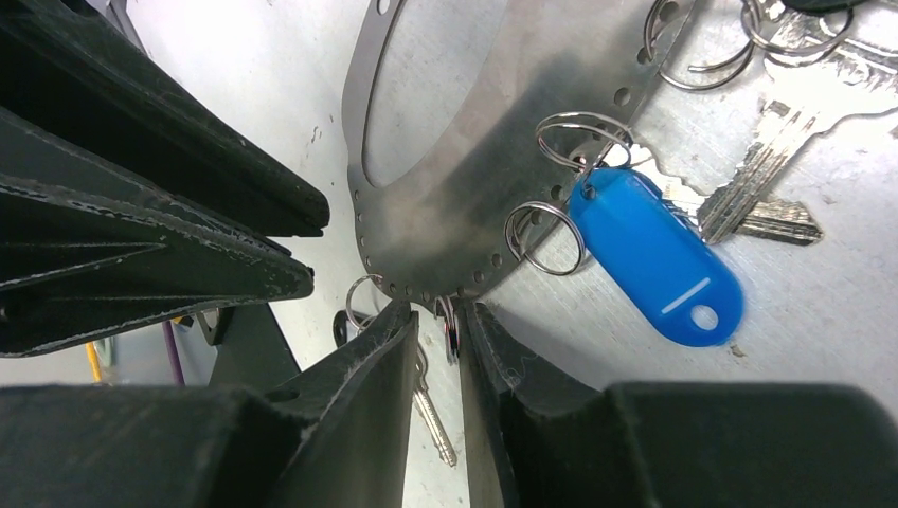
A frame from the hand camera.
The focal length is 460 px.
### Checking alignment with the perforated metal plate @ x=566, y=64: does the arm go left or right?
I'm going with right.

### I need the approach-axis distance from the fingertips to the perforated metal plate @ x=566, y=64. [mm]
Roughly 34 millimeters.

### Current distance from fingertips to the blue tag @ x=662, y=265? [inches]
About 2.8 inches straight-line.

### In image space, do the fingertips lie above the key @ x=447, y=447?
Yes.

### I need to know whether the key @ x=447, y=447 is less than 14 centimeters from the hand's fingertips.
Yes

